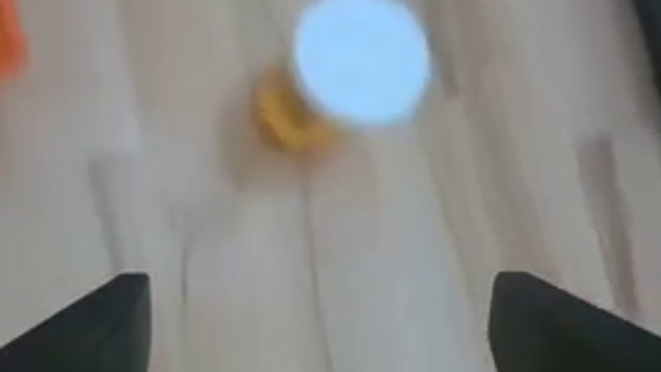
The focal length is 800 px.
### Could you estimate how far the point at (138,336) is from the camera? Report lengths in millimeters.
94

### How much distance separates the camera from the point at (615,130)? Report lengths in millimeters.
351

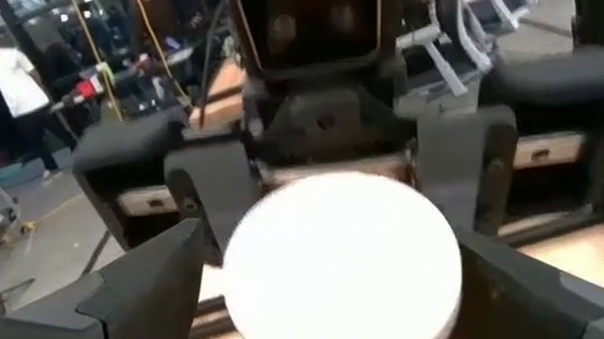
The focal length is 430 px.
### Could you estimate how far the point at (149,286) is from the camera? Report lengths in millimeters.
72

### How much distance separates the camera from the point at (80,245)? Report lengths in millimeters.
3103

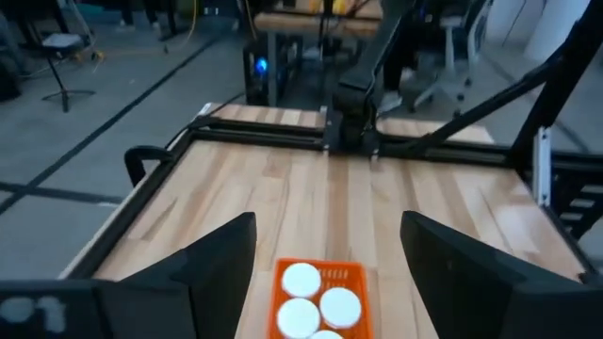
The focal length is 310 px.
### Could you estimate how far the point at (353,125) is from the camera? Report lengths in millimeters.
654

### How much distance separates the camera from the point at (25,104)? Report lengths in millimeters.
2574

